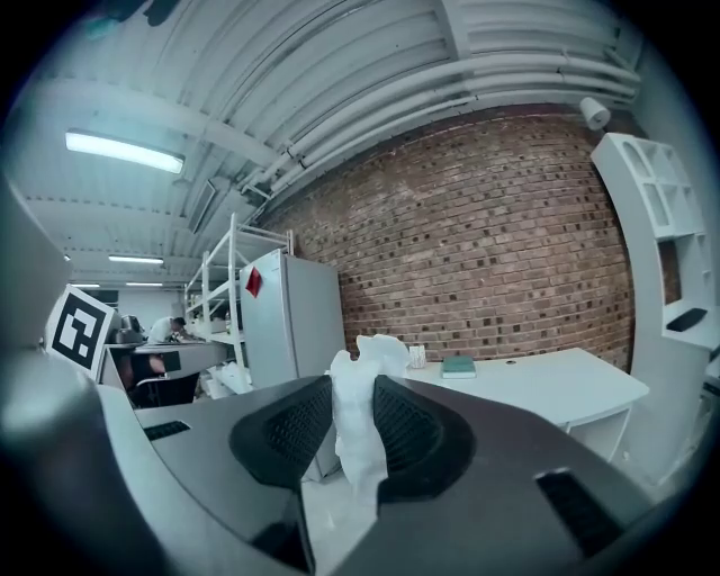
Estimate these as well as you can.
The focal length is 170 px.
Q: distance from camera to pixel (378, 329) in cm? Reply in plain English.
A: I'd estimate 119.4 cm.
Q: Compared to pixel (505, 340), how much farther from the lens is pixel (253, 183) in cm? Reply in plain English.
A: Something like 63.6 cm.
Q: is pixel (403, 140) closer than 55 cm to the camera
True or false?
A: False
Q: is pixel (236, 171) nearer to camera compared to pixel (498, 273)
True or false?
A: False
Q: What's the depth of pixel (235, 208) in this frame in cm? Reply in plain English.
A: Estimated at 170.9 cm.
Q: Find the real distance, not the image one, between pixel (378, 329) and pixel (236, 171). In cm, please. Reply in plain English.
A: 228.9 cm
